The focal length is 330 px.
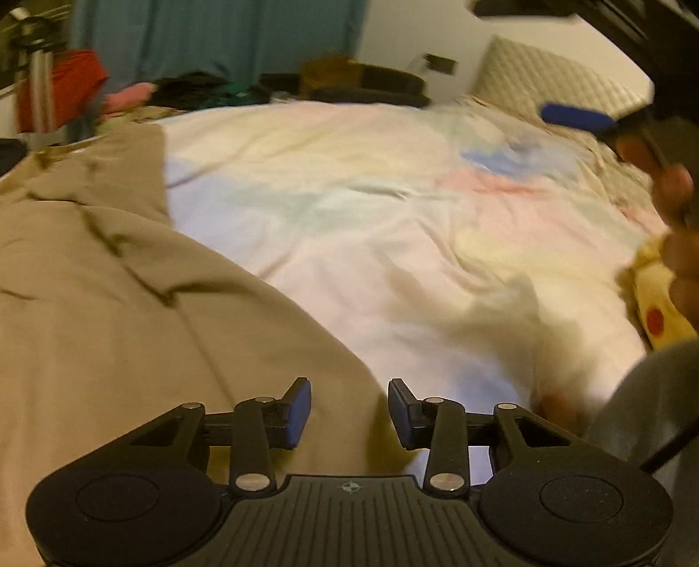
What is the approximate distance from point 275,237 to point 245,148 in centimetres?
26.0

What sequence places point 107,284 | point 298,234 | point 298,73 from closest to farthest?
point 107,284 → point 298,234 → point 298,73

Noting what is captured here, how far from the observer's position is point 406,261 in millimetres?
275

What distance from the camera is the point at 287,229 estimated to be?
0.296 m

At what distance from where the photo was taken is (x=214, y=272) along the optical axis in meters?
0.180

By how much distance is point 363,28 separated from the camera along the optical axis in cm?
162.0

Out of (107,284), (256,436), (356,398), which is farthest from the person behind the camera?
(107,284)

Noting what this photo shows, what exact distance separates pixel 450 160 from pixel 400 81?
1.247 meters

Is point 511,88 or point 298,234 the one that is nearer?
point 298,234

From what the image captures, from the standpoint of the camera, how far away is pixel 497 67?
1.083 metres

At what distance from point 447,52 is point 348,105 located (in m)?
1.073

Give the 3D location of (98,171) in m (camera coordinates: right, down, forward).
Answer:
(-0.298, -0.140, 0.298)

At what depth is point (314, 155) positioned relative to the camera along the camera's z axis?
1.576 feet

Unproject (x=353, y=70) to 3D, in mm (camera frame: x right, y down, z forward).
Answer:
(21, -1102, 1464)

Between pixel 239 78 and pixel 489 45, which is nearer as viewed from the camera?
pixel 489 45

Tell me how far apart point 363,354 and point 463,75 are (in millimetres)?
1672

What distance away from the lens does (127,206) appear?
0.256 meters

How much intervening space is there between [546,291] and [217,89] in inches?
53.64

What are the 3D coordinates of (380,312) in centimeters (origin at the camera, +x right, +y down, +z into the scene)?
(2.1, 2.0, 22.3)

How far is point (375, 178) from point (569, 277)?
0.273m

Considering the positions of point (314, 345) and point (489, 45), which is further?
point (489, 45)

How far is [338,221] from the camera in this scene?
31.7 centimetres

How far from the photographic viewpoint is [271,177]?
393mm
